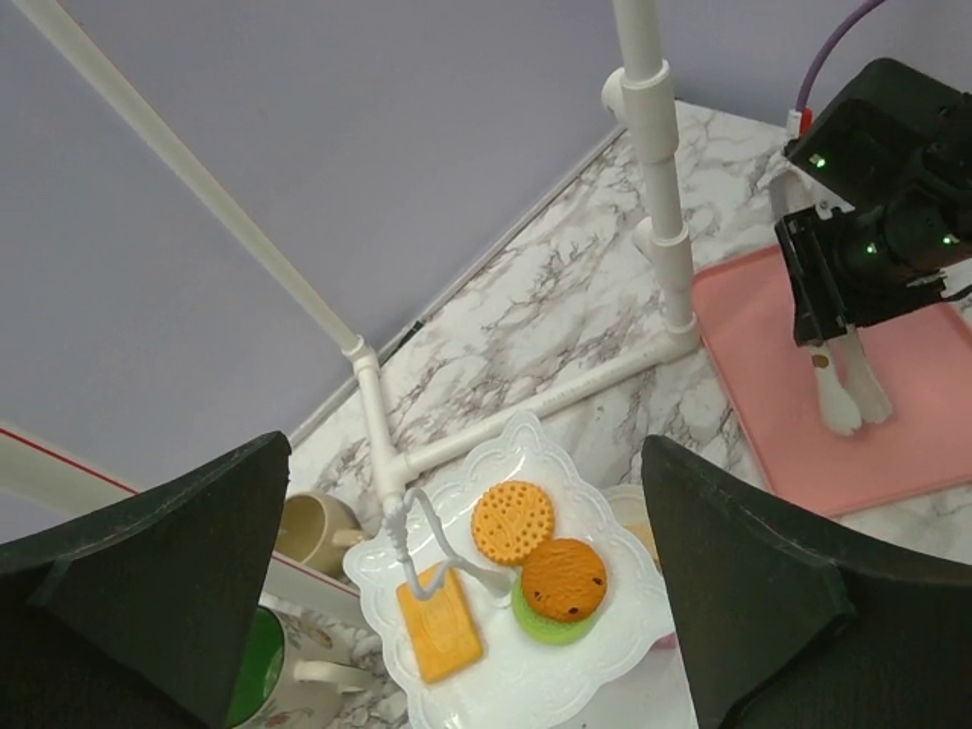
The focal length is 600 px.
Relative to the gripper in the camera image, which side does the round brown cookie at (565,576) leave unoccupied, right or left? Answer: left
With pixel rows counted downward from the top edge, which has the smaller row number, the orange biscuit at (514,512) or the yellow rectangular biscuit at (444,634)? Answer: the orange biscuit
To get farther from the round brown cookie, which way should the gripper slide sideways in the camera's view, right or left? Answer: left
